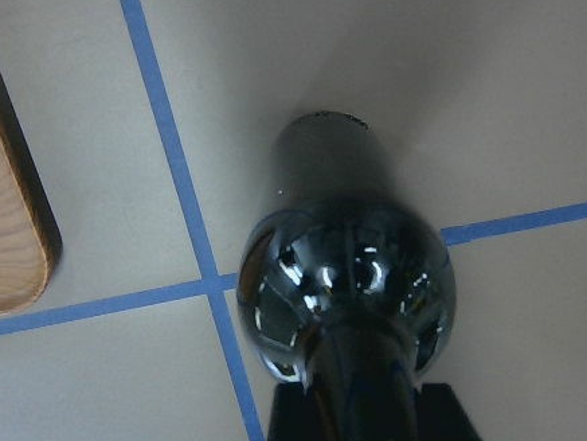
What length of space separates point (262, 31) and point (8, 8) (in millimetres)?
129

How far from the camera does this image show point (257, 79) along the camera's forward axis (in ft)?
1.082

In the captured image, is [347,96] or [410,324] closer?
[410,324]

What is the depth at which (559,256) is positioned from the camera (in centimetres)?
36.8

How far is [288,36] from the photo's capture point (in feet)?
1.054

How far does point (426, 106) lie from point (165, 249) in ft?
0.555

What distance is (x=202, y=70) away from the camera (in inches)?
12.92

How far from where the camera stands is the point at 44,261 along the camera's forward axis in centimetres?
35.5

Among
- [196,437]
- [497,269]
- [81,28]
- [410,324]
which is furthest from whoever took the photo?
[196,437]

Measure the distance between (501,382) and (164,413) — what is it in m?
0.219

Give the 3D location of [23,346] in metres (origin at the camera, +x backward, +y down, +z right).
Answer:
(-0.392, 0.077, -0.166)

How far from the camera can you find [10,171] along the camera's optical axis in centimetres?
34.4

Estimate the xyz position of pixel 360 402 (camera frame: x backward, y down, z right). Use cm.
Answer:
(-14.6, 4.2, 1.6)

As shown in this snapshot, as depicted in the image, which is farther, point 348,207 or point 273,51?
point 273,51

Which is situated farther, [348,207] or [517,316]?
[517,316]

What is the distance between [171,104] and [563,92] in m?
0.212

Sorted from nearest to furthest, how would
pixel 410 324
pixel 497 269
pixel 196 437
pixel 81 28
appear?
pixel 410 324, pixel 81 28, pixel 497 269, pixel 196 437

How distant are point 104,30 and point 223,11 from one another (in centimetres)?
6.2

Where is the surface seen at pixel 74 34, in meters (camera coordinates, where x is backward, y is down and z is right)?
(-0.322, -0.096, -0.113)

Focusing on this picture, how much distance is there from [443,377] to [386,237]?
24.0 centimetres

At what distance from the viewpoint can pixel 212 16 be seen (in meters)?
0.318

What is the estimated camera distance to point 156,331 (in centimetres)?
38.7

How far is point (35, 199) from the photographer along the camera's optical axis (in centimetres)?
35.5
